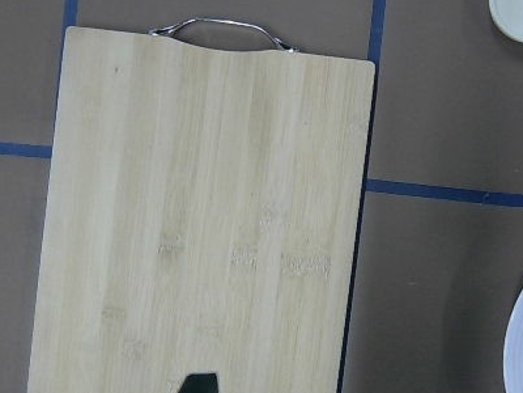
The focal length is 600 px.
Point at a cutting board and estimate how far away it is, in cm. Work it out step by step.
Position in the image: (207, 176)
Edges: (43, 237), (349, 273)
Apparent span = sqrt((349 - 43)**2 + (273 - 237)**2) = 308 px
Actual span ~ 24.2 cm
Depth = focal length * actual span / apparent span = 600 * 24.2 / 308 = 47.1 cm
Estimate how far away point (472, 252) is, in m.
0.481
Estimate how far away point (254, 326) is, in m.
0.474
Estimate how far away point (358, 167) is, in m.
0.468
